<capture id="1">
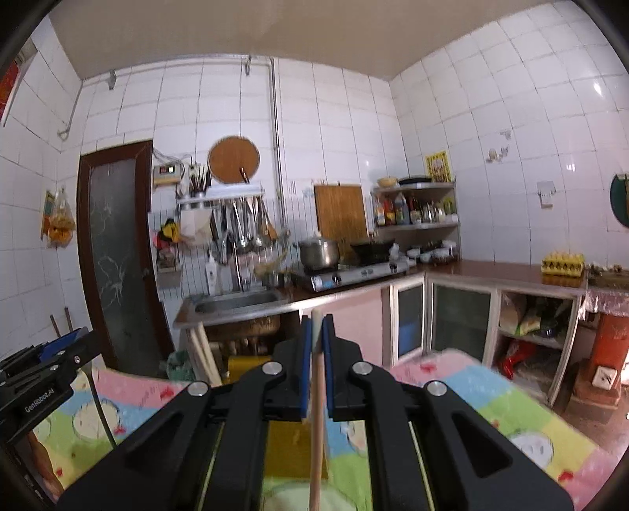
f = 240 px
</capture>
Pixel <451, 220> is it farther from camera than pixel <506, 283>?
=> Yep.
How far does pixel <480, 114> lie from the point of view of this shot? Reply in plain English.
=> The picture puts pixel <480, 114> at a depth of 133 cm.
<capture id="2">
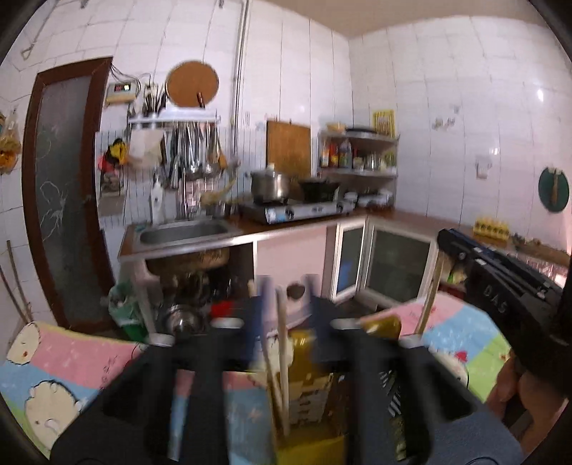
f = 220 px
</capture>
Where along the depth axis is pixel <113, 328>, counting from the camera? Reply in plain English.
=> Pixel <113, 328> sits 108 cm from the camera.
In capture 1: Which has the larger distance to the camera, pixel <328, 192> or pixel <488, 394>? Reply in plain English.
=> Comparing pixel <488, 394> and pixel <328, 192>, the more distant object is pixel <328, 192>.
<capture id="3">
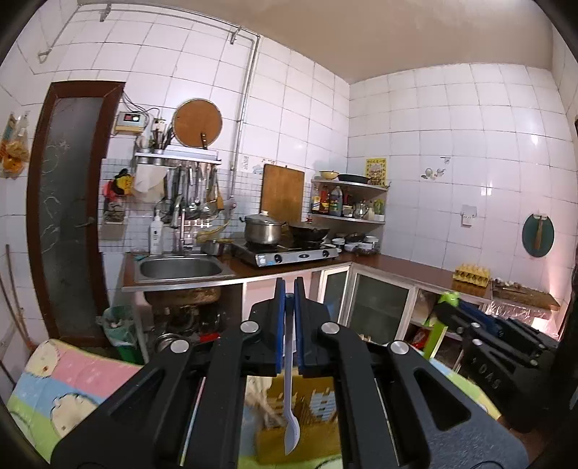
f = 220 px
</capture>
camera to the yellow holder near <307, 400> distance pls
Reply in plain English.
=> The yellow holder near <307, 400> is at a depth of 27 cm.
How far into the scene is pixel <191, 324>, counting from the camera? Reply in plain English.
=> The camera's distance to pixel <191, 324> comes out to 124 cm.
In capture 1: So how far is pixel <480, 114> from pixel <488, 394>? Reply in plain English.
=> As the crow flies, pixel <480, 114> to pixel <488, 394> is 200 cm.
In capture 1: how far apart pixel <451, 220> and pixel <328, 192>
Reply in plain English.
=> Straight-line distance, pixel <451, 220> to pixel <328, 192>: 104 cm.
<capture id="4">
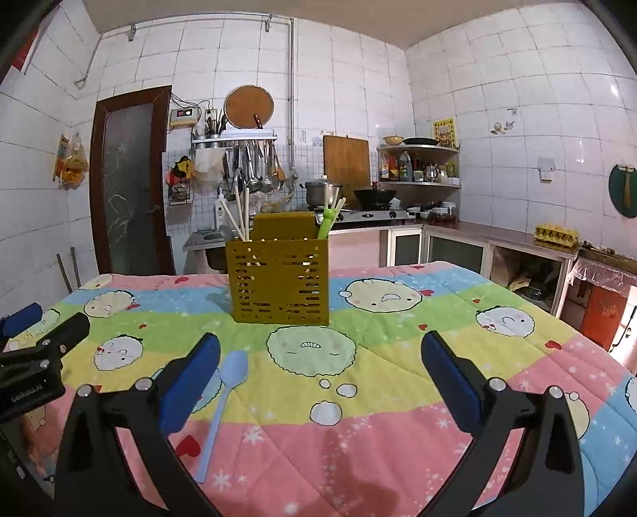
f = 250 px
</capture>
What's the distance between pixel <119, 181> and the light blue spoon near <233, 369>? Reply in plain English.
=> Taking depth into account, pixel <119, 181> and the light blue spoon near <233, 369> are 180 cm apart.
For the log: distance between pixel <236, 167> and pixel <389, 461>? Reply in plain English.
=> A string stretched from pixel <236, 167> to pixel <389, 461> would measure 168 cm.
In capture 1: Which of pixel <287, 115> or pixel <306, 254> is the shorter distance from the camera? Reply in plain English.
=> In the comparison between pixel <287, 115> and pixel <306, 254>, the closer to the camera is pixel <306, 254>.
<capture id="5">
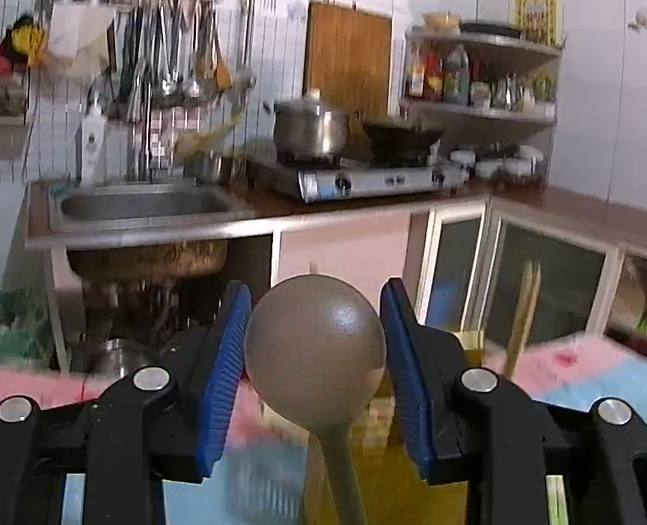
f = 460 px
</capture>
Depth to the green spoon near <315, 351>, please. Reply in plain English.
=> The distance from the camera to the green spoon near <315, 351> is 11 cm.
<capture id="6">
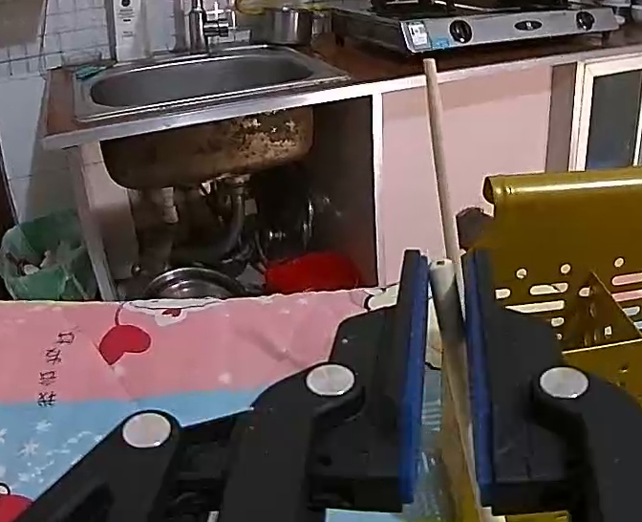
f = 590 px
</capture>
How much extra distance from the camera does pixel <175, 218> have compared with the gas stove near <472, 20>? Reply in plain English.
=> In this image, pixel <175, 218> is behind the gas stove near <472, 20> by roughly 37 cm.
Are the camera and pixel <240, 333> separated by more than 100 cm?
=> Nope.
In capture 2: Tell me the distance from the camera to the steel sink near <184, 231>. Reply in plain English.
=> The steel sink near <184, 231> has a depth from the camera of 105 cm.
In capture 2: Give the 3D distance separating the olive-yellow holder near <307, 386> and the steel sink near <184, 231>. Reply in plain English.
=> The olive-yellow holder near <307, 386> and the steel sink near <184, 231> are 105 cm apart.
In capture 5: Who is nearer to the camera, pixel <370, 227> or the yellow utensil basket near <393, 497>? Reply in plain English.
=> Looking at pixel <370, 227> and the yellow utensil basket near <393, 497>, what sits nearer the lens is the yellow utensil basket near <393, 497>.
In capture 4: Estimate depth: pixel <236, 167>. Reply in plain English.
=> Pixel <236, 167> has a depth from the camera of 150 cm.
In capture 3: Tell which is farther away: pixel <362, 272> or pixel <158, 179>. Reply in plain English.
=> From the camera's viewpoint, the farther of pixel <362, 272> and pixel <158, 179> is pixel <362, 272>.
